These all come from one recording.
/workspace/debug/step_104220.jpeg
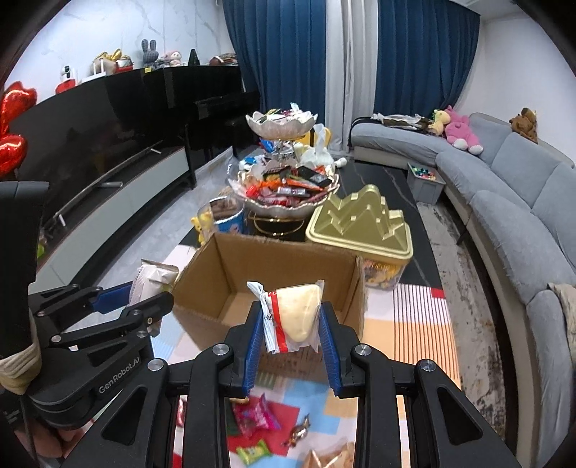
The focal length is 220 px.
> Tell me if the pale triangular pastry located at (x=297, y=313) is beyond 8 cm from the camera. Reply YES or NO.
YES
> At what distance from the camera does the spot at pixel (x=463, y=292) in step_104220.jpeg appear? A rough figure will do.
86 cm
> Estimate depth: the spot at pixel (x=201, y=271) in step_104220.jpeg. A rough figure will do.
32 cm
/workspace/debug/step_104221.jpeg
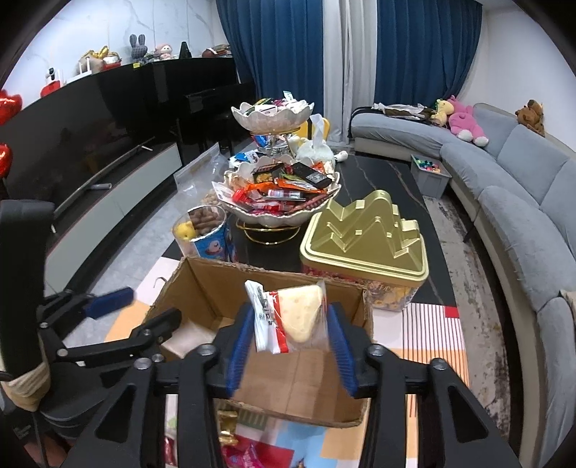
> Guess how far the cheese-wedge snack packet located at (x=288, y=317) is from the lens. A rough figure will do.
11 cm
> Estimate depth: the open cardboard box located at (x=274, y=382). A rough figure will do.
28 cm
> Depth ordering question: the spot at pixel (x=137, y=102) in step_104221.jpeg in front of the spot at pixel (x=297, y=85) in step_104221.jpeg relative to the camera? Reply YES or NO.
YES
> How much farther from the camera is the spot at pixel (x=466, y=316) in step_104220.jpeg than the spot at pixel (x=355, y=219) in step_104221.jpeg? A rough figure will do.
45 cm
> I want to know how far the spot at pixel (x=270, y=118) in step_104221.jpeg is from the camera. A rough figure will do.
41 cm
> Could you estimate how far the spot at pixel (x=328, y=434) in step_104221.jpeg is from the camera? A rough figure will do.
22 cm
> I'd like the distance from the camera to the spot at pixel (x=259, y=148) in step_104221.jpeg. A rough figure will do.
79 cm
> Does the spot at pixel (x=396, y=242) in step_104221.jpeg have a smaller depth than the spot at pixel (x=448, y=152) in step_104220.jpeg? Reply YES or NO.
YES
